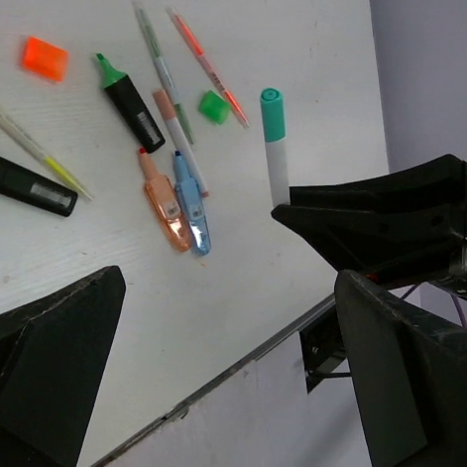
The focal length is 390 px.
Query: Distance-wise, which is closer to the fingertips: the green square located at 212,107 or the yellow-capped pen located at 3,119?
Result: yellow-capped pen
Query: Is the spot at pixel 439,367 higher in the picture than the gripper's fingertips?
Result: no
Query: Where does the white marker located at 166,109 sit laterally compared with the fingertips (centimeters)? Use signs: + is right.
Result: -7.4
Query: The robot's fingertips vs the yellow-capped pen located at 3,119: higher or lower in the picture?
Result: lower
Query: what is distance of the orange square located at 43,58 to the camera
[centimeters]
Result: 31.4
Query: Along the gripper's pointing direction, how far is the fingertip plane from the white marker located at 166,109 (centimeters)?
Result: 26.8
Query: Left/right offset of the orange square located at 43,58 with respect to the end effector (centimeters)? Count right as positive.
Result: -15.8
